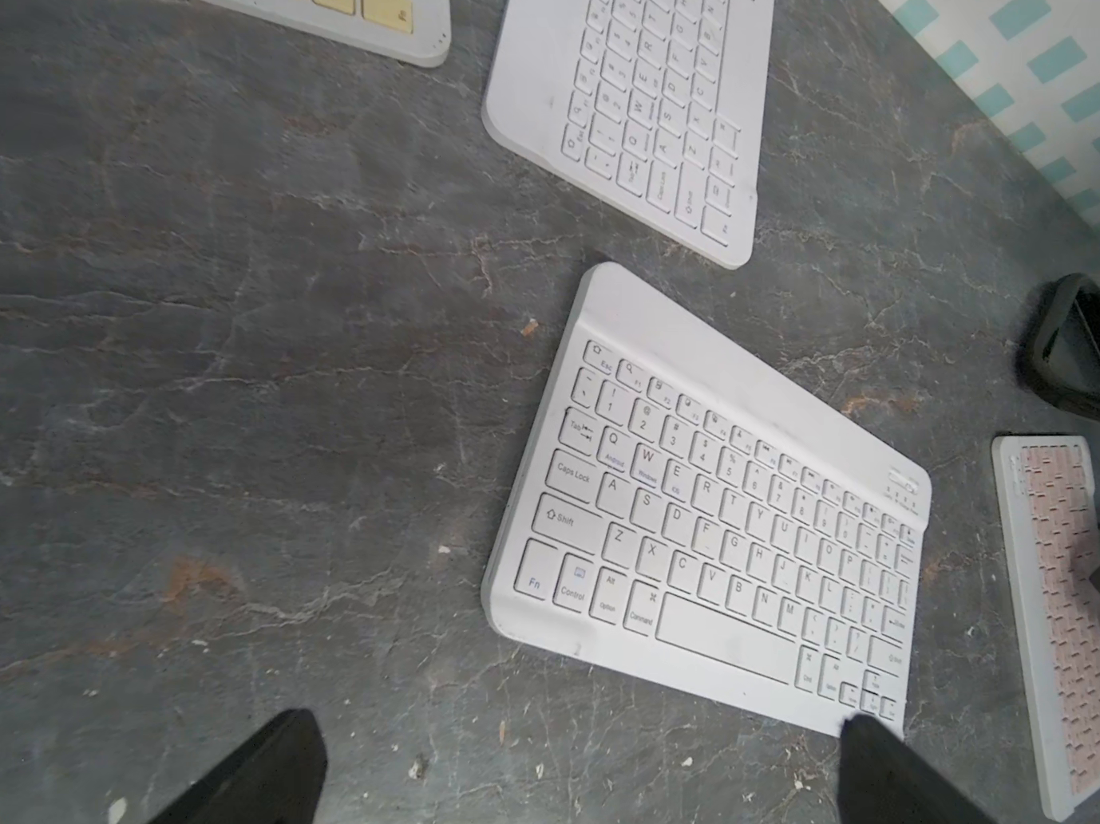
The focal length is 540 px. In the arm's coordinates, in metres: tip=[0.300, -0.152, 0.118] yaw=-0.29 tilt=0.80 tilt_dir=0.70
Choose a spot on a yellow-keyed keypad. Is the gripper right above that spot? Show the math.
Yellow-keyed keypad: pixel (389, 11)
Where the gripper would land: (424, 645)
Offset right in the picture ≈ -0.026 m
Offset up in the picture ≈ 0.218 m
Picture right, in the arm's axes = (cos(yaw), sin(yaw)) = (cos(-0.29), sin(-0.29)) = (0.958, -0.286)
Picture up, in the arm's axes = (-sin(yaw), cos(yaw)) = (0.286, 0.958)
Move = offset right · picture right + offset up · picture up = -0.026 · (0.958, -0.286) + 0.218 · (0.286, 0.958) = (0.037, 0.216) m
Goal = tip + move = (0.300, -0.152) + (0.037, 0.216) = (0.337, 0.064) m
Length of the move = √(0.037² + 0.216²) = 0.219 m
Lined up (within 0.02 m)? 0.219 ≥ 0.02, so no
